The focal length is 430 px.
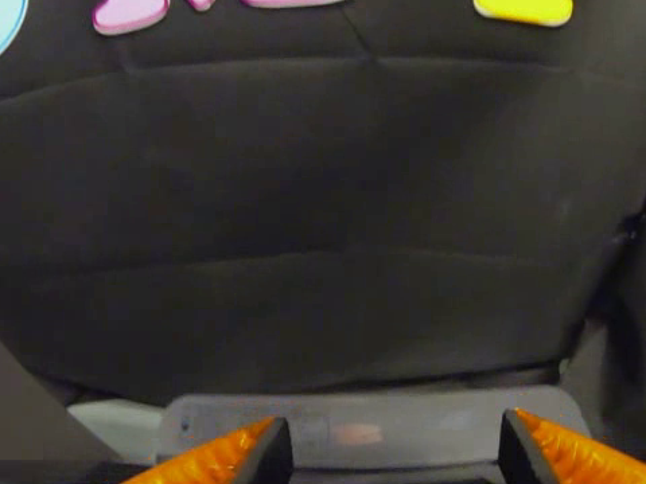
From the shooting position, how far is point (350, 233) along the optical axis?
1.894 feet

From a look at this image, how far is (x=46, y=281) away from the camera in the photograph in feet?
2.07

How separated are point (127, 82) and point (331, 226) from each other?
345 millimetres

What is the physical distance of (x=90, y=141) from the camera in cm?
50.3

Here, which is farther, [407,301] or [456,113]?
[407,301]

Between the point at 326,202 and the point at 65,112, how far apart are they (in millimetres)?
389

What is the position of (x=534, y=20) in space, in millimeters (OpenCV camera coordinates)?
(236, -304, 401)

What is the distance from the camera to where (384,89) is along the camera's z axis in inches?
18.43

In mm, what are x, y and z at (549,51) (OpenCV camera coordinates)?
(262, -268, 422)

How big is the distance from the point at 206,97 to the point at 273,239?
0.23 meters

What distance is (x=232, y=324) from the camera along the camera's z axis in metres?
0.67

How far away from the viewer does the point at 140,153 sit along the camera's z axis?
51.5 centimetres

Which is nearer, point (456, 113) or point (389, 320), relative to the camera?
point (456, 113)

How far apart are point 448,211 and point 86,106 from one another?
51.0 cm

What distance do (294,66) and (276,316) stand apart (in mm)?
412

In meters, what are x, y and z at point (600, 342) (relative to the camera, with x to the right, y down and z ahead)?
(0.487, 0.211, 0.638)

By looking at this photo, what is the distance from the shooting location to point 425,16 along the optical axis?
41.3 cm

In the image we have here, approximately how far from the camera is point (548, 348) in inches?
27.53

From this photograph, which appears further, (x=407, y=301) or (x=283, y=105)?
(x=407, y=301)

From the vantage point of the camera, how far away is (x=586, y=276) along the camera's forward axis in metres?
0.60

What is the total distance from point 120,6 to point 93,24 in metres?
0.04
